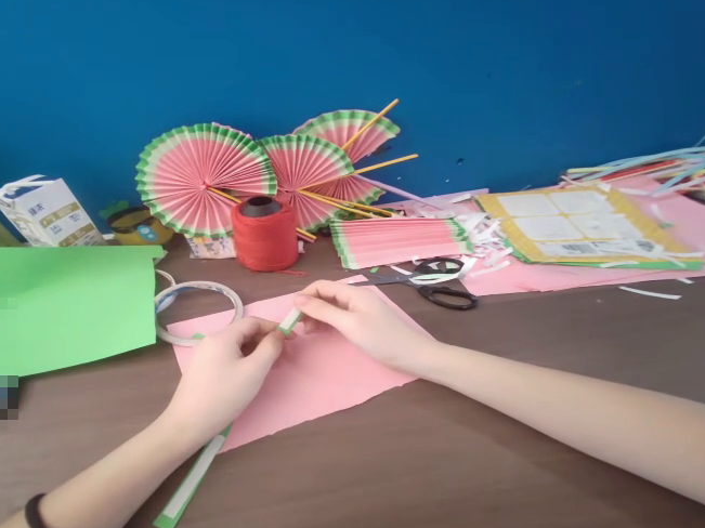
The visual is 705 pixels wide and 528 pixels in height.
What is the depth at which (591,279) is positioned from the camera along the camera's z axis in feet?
1.320

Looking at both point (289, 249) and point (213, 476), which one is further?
point (289, 249)

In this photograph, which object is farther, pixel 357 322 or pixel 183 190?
pixel 183 190

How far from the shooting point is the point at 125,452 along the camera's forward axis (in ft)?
0.530

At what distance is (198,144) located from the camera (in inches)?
12.89

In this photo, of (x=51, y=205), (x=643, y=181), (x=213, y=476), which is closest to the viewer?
(x=213, y=476)

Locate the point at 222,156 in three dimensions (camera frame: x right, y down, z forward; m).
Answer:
(-0.128, -0.142, 0.334)

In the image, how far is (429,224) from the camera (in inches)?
17.38

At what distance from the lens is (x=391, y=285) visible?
14.57 inches

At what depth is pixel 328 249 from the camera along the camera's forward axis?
1.369ft

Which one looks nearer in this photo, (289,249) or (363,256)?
(289,249)

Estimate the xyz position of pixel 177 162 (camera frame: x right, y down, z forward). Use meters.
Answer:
(-0.177, -0.138, 0.332)

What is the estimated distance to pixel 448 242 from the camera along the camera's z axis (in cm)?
42.7

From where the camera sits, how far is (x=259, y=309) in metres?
0.319

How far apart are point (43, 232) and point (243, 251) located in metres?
0.190

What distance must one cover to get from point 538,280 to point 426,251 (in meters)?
0.114

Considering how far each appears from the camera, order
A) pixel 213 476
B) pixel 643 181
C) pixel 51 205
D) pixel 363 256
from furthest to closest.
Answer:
pixel 643 181, pixel 363 256, pixel 51 205, pixel 213 476

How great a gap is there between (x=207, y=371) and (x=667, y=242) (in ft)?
1.704

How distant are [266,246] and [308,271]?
0.064 m

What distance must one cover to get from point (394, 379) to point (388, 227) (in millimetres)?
238

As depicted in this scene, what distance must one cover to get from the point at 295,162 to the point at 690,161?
544 mm

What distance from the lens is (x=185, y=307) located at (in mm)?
315

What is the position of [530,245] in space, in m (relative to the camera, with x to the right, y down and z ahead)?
(0.196, -0.027, 0.445)
